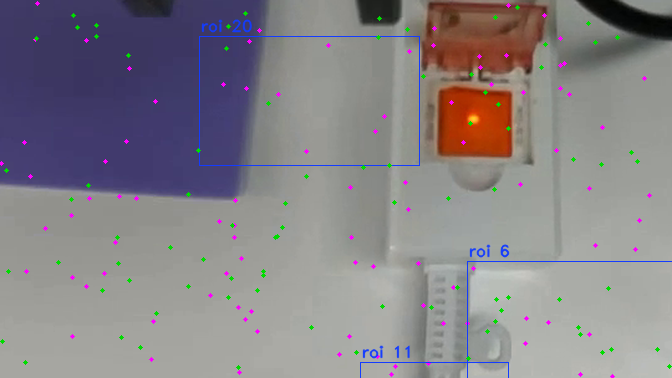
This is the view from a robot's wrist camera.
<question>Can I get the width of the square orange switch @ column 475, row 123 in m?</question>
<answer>0.02</answer>
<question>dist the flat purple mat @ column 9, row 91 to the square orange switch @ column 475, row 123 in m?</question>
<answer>0.16</answer>
